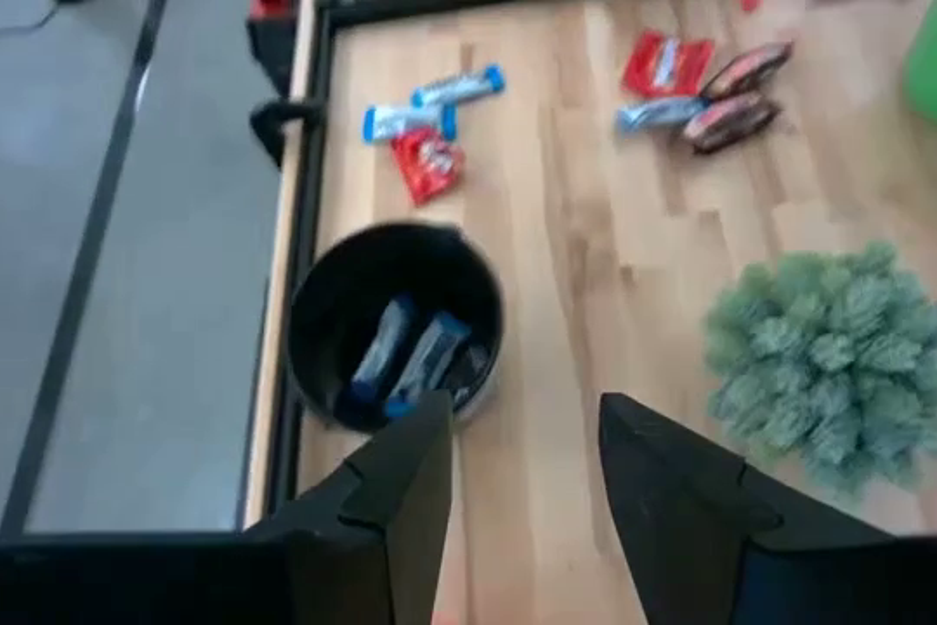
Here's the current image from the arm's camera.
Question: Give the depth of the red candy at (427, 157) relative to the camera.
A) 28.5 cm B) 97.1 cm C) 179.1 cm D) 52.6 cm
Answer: D

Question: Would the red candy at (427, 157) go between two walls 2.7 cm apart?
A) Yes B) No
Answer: B

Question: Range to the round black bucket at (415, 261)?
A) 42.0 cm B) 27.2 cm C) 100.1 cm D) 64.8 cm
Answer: A

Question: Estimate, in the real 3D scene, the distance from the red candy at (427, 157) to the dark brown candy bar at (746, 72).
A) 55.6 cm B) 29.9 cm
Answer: B

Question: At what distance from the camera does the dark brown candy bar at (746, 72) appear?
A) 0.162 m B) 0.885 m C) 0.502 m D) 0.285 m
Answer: C

